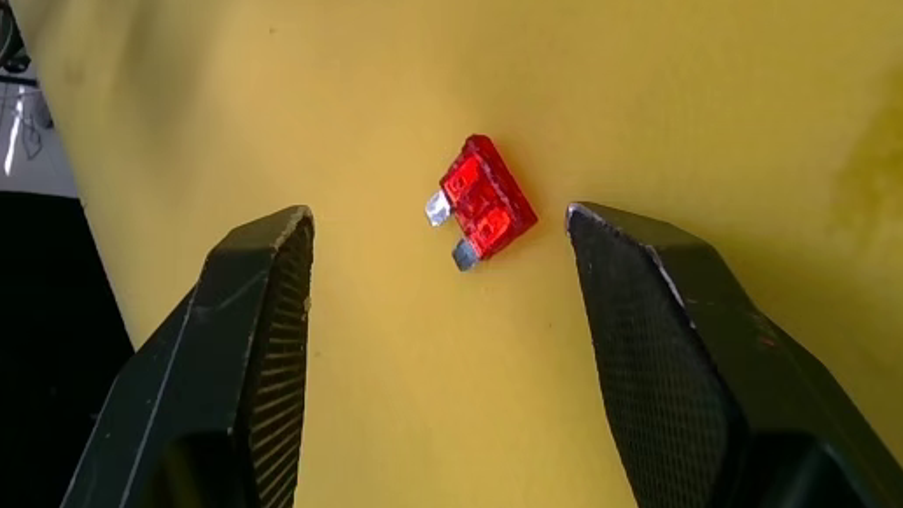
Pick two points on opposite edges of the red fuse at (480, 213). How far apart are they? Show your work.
True size: about 1.7 cm
Edges: (452, 166), (501, 247)
Apparent size = sqrt((501 - 452)^2 + (247 - 166)^2) = 95 px
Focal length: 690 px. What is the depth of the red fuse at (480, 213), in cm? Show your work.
Distance from the camera = focal length * true size / apparent size = 690 * 1.7 / 95 = 12.3 cm
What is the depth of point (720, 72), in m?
0.09
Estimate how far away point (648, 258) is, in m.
0.07
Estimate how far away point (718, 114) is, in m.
0.09
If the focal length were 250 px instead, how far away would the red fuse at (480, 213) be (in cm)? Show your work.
Distance from the camera = focal length * true size / apparent size = 250 * 1.7 / 95 = 4.5 cm
